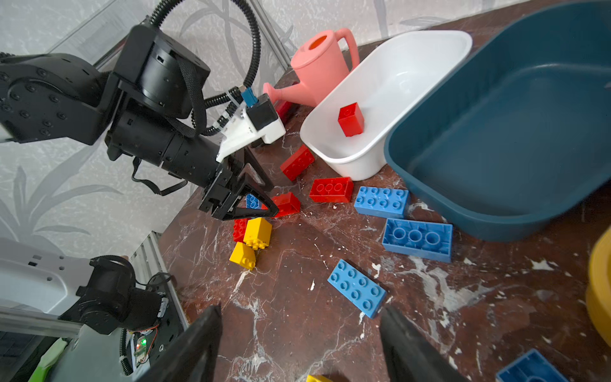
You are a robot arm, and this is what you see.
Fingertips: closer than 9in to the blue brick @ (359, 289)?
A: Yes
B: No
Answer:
A
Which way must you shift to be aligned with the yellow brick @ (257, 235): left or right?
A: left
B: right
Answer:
A
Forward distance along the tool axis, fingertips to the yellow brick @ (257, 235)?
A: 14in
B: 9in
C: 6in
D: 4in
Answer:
B
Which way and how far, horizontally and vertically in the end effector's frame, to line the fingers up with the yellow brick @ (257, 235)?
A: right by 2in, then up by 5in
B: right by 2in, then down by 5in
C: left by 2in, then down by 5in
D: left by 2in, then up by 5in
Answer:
C
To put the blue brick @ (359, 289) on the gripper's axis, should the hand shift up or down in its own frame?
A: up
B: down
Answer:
B
